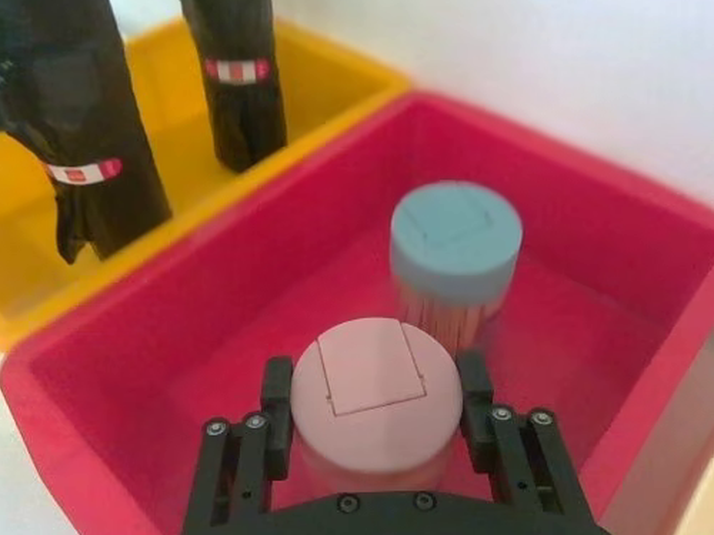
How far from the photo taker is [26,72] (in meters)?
0.19

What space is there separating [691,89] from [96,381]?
10.33 inches

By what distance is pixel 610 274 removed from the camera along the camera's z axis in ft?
0.87

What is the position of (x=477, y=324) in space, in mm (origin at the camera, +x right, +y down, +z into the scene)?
(46, 22, 216)

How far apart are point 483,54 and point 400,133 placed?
5.6 centimetres

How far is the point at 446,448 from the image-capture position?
148mm

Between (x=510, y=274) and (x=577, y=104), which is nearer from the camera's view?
(x=510, y=274)

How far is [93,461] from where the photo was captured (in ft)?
0.54

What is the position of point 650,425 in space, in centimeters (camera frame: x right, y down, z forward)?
(8.8, 4.8, 16.9)

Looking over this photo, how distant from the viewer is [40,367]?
192 mm

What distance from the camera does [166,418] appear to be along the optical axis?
24.6cm

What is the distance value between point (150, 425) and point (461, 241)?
155mm

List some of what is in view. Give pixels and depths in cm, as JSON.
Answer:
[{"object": "blue-lidded jar", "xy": [456, 246], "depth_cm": 19.9}]

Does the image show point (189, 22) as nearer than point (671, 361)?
No

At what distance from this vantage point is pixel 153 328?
0.23 m

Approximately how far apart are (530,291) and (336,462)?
16.8 cm

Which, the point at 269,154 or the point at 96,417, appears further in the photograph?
the point at 269,154

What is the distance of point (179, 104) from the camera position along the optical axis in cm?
37.0
